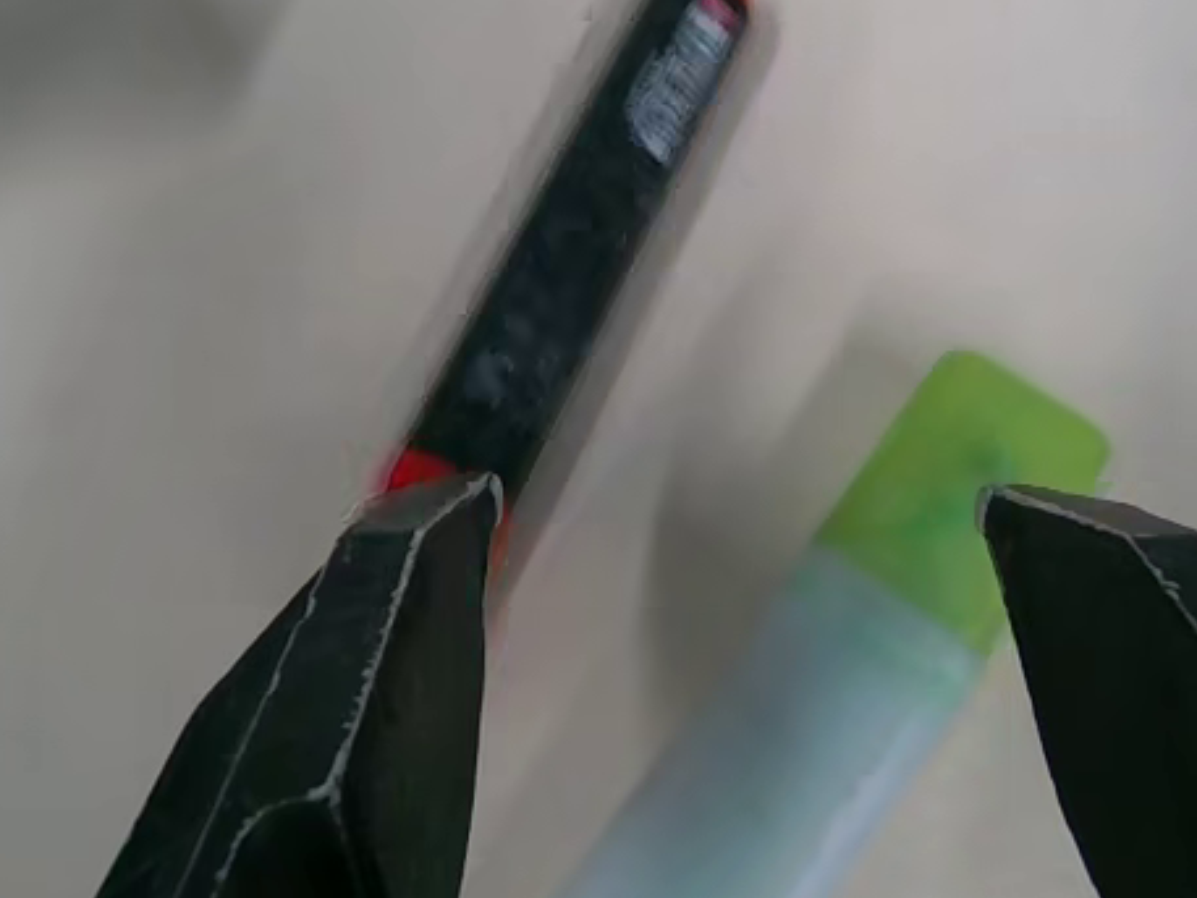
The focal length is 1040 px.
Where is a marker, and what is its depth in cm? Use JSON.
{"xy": [577, 239], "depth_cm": 15.6}
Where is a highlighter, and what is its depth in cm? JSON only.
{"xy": [847, 663], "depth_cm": 14.4}
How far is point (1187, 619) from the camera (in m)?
0.070
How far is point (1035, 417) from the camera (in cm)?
15.2
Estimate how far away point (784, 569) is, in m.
0.152
